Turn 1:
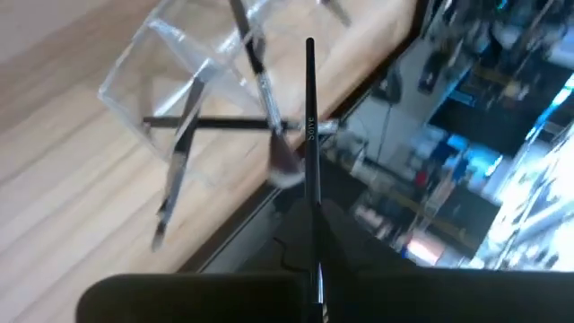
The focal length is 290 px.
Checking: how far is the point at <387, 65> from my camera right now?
Roughly 18.9 inches.
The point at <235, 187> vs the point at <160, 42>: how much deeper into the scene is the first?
Roughly 6.3 inches.
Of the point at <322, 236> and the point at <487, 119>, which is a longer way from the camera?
The point at <487, 119>.
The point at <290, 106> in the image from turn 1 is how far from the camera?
Roughly 13.7 inches.
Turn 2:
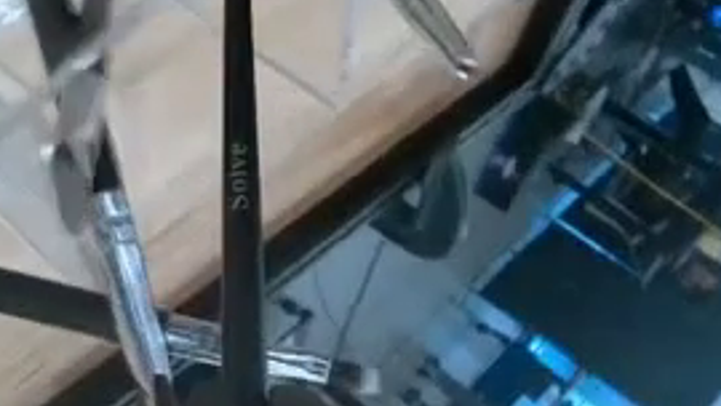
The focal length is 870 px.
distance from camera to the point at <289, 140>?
Roughly 14.9 inches.
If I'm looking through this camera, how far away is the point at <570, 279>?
Roughly 156.8 inches.
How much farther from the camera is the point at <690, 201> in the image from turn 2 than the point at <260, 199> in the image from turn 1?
140.5 inches.
